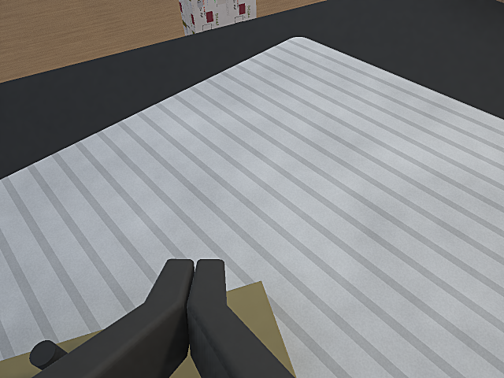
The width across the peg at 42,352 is 0.3 inches.
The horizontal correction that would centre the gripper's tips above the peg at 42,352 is 2.1 inches.
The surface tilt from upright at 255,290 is 90 degrees.
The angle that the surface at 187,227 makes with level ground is 0 degrees.
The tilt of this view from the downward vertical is 42 degrees.
